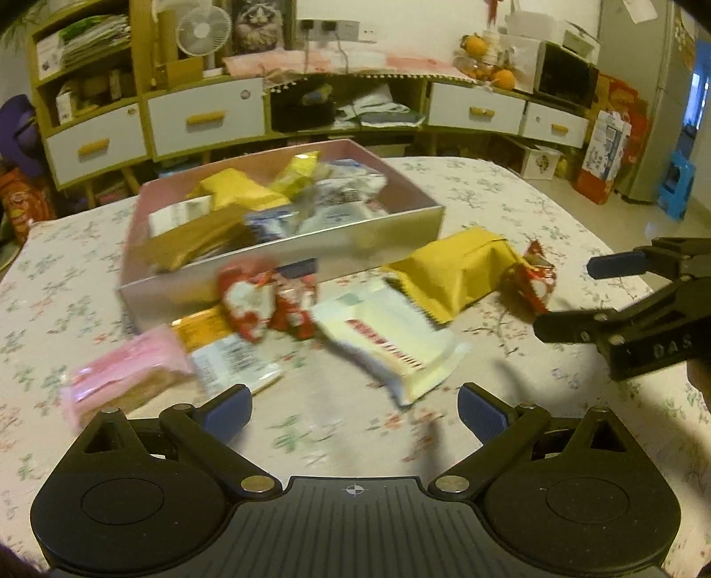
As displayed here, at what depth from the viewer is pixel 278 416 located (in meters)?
0.176

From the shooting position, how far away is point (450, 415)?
0.575ft

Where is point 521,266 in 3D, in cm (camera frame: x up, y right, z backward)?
(3.1, 12.3, -22.6)

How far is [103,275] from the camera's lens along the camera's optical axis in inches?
10.03

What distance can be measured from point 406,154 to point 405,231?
3.608ft

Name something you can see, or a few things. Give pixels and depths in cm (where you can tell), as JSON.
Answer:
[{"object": "pink box", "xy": [284, 260], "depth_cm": 22.2}, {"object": "red wrapper", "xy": [531, 276], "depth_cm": 22.2}, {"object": "fan", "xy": [205, 26]}, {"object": "pink packet", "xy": [126, 378], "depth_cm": 15.5}, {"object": "orange-white packet", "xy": [226, 355], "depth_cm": 18.7}, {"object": "white packet", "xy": [391, 344], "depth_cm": 19.3}]

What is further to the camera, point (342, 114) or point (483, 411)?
point (342, 114)

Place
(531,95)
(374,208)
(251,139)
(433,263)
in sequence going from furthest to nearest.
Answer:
(531,95)
(251,139)
(374,208)
(433,263)

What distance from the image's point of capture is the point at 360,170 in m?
0.306

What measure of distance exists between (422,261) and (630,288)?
26.9 centimetres

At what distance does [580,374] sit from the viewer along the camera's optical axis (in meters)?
0.197

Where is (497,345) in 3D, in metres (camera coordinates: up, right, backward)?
(-0.026, 0.098, -0.216)

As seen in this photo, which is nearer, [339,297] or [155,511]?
[155,511]

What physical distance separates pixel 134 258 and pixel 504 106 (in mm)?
1359

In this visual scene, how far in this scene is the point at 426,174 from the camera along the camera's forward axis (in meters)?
0.424

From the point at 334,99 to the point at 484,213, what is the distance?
86.6 centimetres

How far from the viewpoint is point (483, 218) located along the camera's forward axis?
0.346 meters

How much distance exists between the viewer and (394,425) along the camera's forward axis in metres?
0.171
